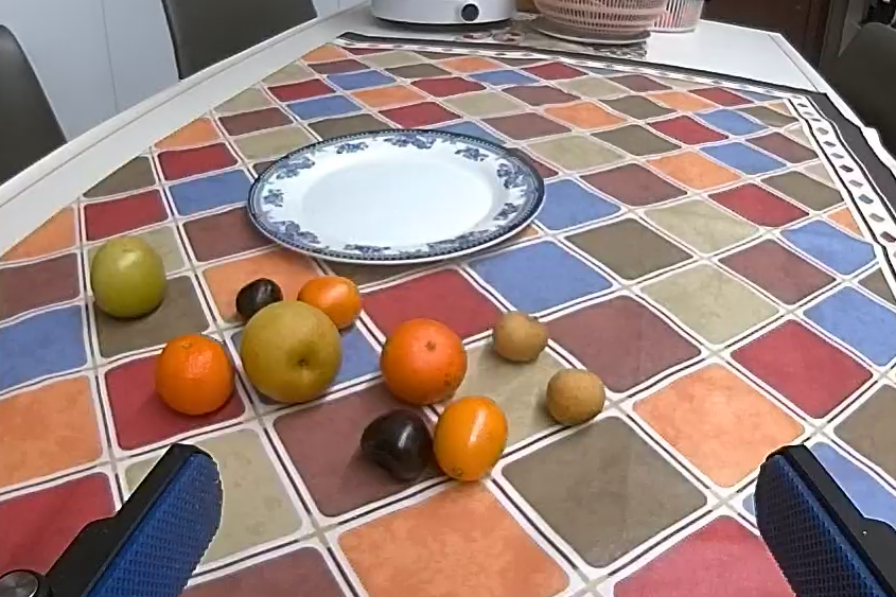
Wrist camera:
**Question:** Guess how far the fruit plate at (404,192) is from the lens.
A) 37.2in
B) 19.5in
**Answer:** B

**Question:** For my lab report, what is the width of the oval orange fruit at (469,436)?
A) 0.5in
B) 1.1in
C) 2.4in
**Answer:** B

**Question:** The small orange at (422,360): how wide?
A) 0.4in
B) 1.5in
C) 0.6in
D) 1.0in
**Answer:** B

